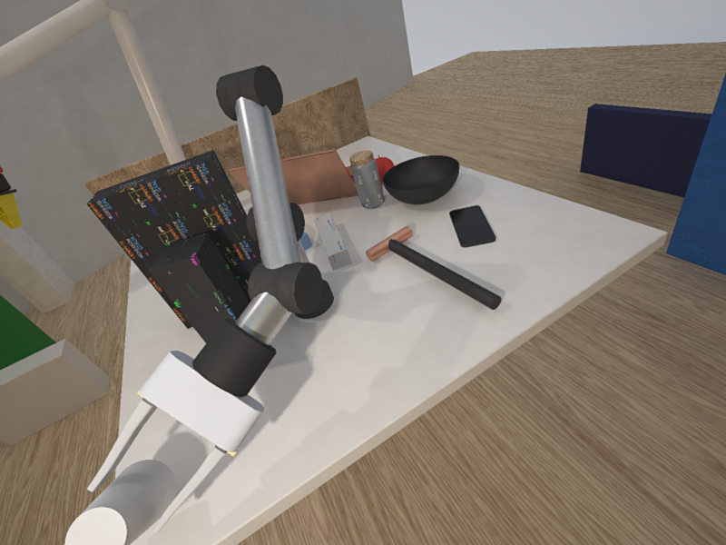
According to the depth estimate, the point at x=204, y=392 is 39 centimeters from the camera.
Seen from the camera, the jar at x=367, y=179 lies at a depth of 88 centimeters.
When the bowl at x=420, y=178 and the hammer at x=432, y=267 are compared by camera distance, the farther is the bowl.
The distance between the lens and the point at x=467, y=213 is 79 centimeters.
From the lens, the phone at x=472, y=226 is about 74 centimeters away.
